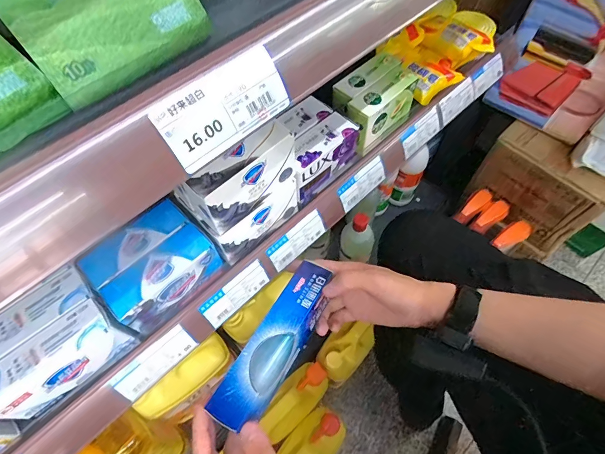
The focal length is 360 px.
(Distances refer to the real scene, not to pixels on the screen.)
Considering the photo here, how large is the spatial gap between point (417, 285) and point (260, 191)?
195mm

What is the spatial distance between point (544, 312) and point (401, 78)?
301 mm

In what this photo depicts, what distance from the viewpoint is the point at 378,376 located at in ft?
2.711

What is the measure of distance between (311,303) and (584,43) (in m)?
0.614

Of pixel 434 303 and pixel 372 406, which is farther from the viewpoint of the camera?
pixel 372 406

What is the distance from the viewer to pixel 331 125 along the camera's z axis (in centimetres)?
39.2

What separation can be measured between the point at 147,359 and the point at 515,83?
2.512 ft

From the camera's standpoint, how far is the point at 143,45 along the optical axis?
175 mm

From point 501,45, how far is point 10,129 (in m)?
0.763

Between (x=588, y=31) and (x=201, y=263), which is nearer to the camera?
(x=201, y=263)

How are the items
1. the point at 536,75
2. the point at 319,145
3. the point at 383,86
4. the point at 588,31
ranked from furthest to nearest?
the point at 536,75, the point at 588,31, the point at 383,86, the point at 319,145

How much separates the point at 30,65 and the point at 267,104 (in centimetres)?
11.4

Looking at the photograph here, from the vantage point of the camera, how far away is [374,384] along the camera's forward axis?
2.711 feet

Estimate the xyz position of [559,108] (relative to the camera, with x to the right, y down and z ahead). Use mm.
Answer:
(465, -215, 660)

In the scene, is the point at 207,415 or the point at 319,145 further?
the point at 319,145

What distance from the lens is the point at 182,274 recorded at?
1.067 feet

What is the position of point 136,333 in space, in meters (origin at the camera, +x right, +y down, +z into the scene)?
(-0.155, 0.100, 0.340)

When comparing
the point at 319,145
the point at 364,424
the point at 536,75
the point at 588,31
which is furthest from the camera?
the point at 364,424

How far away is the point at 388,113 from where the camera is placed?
0.432m

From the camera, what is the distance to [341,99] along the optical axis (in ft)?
1.404

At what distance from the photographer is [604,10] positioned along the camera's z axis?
56.6 centimetres

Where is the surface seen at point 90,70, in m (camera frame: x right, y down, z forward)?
(-0.098, -0.073, 0.169)

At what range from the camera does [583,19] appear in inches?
23.05
